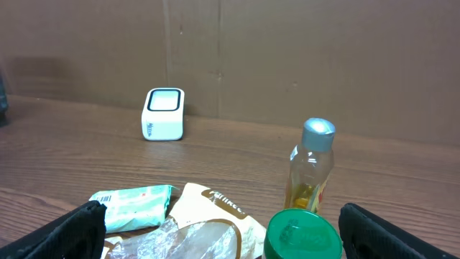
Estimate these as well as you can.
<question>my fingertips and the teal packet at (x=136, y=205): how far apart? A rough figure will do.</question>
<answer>roughly 10in</answer>
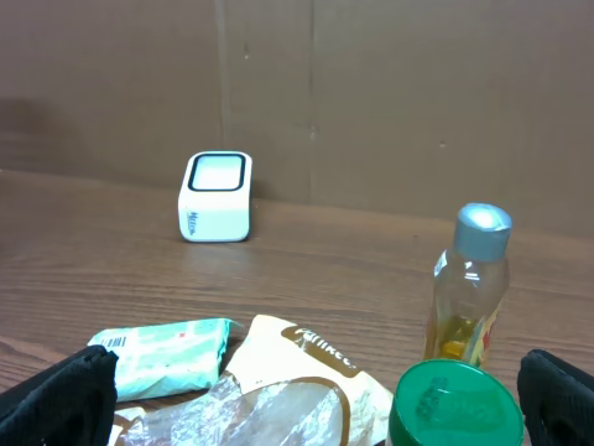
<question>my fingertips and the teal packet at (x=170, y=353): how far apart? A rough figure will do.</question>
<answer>roughly 10in</answer>
